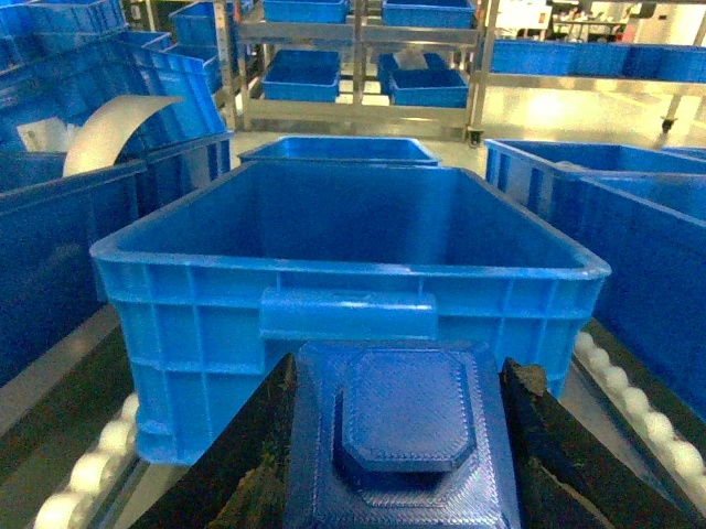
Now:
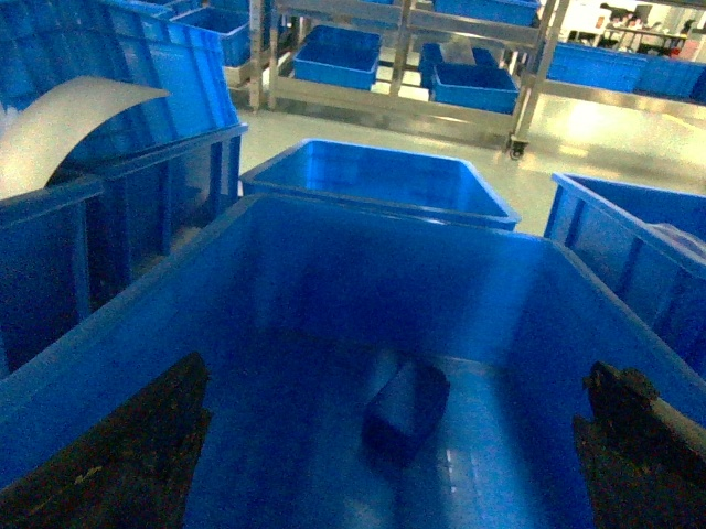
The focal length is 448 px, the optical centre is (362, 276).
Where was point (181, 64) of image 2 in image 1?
[180, 85]
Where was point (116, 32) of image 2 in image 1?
[137, 64]
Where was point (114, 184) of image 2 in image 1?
[150, 167]
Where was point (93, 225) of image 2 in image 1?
[139, 197]
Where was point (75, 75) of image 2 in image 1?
[115, 95]
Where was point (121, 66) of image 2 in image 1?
[143, 88]
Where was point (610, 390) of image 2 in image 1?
on the gripper
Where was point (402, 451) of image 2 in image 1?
hidden
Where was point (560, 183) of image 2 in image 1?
[489, 146]
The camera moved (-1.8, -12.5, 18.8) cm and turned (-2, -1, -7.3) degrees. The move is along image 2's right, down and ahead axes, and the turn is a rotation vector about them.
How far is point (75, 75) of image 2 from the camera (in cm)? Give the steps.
Match in image 1: (115, 95)
Lens distortion: small
Without the rotation = (115, 95) rotated by (2, 1, 7.3) degrees = (147, 48)
Disparity in x = 147 - 75 = 72 px
Pixels from centre = 147 - 362 = -215 px
Depth = (focal length * move right - pixels from centre * move ahead) / disparity = (448 * (-1.8) - (-215) * 18.8) / 72 = (-806.4 - (-4042)) / 72 = 3235.6 / 72 = 44.9 cm
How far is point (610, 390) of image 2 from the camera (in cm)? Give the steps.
Match in image 1: it moves with the camera, so can't triangulate
Estimated depth ≈ 9.0 cm
